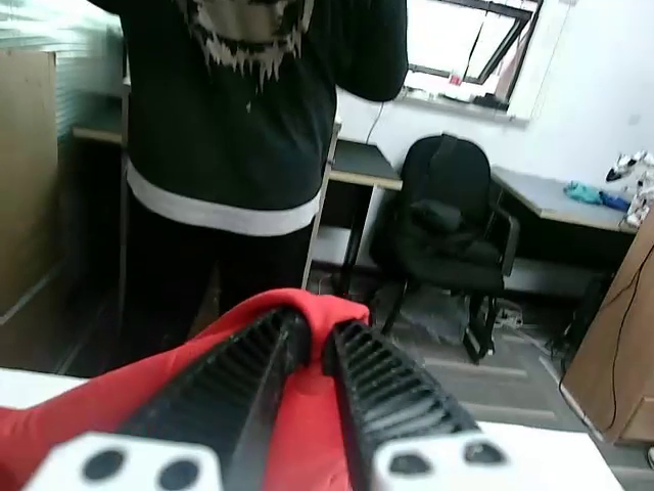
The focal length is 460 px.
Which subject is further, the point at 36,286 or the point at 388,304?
the point at 388,304

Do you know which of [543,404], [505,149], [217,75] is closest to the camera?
[217,75]

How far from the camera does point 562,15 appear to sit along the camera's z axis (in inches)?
76.01

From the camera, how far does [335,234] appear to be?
2.12 m

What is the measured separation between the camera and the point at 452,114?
209.1 cm

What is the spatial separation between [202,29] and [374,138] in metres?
1.56

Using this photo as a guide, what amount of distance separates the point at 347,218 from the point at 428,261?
408 millimetres

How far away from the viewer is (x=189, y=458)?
0.07 metres

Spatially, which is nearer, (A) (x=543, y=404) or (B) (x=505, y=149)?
(A) (x=543, y=404)

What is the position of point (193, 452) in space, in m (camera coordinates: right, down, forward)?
(-0.023, 0.033, 0.073)

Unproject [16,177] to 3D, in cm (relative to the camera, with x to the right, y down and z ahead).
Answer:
(-89.0, -19.0, 128.2)

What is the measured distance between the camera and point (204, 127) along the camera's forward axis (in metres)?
0.70

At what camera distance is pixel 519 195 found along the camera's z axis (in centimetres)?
186.8

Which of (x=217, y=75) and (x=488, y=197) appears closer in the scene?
(x=217, y=75)

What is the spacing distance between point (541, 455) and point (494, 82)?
181.7 centimetres

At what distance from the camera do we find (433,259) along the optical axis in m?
1.83

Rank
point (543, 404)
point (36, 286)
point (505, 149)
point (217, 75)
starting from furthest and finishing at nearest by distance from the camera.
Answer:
point (505, 149)
point (543, 404)
point (36, 286)
point (217, 75)

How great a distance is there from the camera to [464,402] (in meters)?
1.73

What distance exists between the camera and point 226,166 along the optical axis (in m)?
0.73

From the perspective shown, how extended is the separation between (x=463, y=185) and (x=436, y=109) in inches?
15.04

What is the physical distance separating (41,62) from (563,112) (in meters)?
2.03

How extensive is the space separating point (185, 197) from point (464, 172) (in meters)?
1.47

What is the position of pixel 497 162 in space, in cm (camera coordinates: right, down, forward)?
(75.5, -39.6, 218.2)
